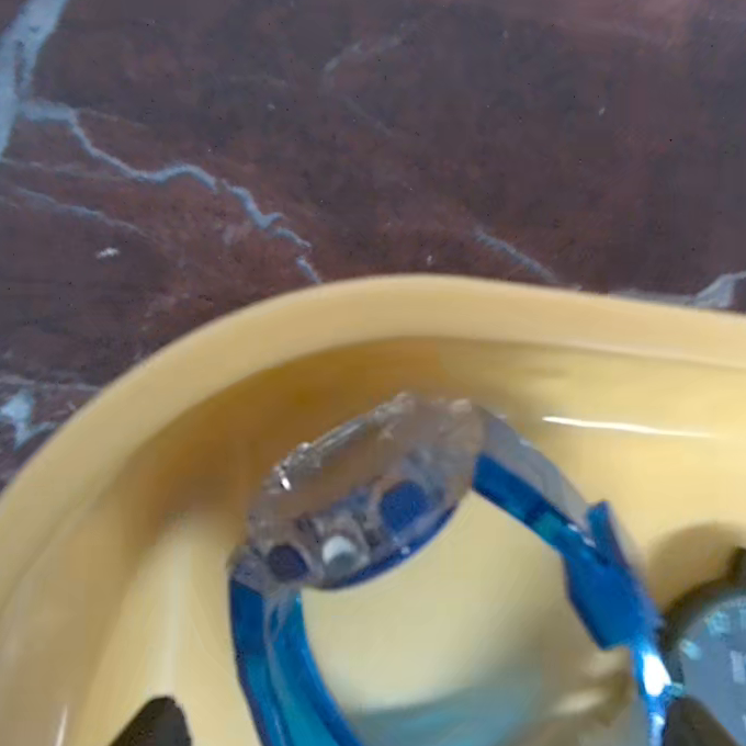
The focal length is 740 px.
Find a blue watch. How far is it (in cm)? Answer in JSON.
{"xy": [360, 497], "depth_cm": 10.0}
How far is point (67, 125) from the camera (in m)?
0.13
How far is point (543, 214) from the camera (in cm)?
14.6
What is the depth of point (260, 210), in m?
0.14
